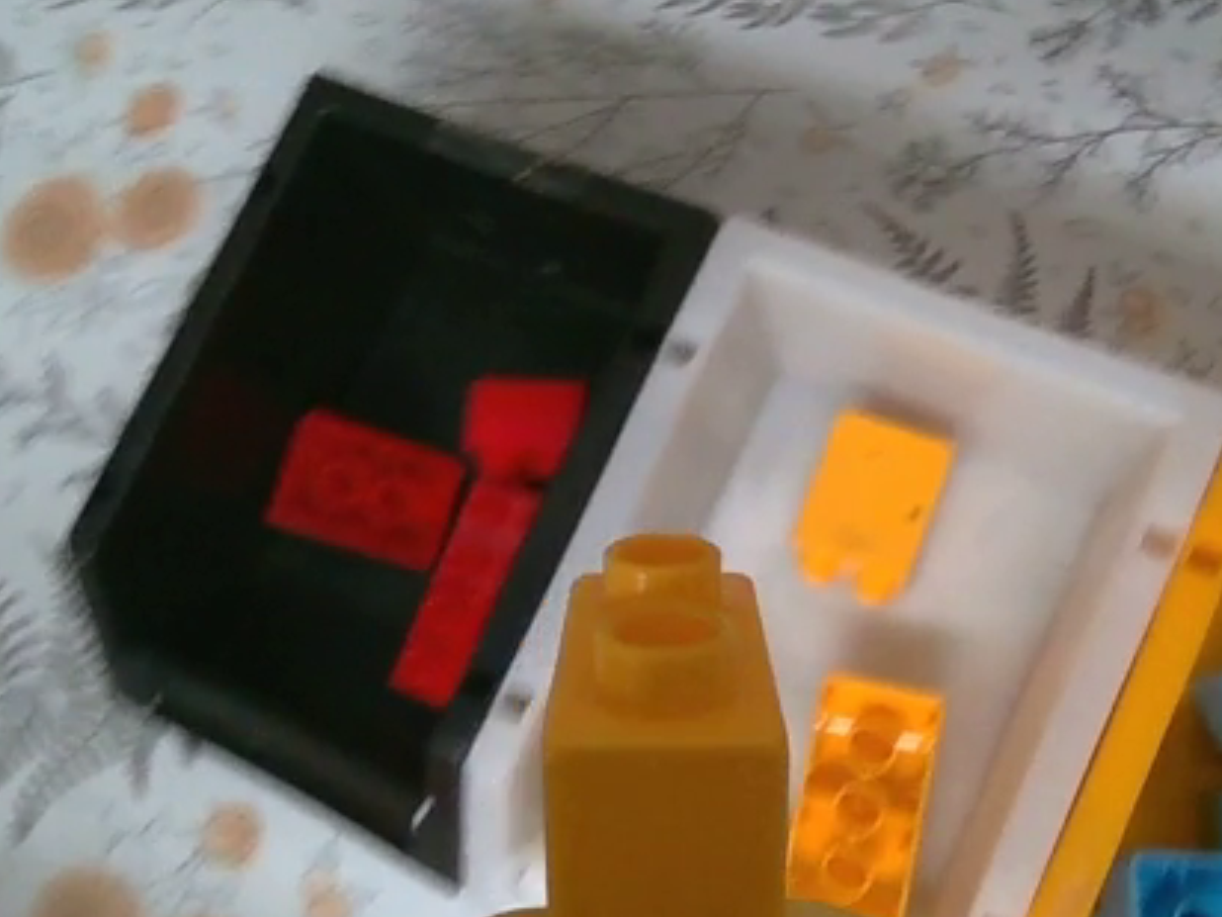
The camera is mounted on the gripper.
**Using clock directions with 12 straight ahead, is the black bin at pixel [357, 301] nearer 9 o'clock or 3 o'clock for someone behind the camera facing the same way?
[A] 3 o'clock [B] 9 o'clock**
B

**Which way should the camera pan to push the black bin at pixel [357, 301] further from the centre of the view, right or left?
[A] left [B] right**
B

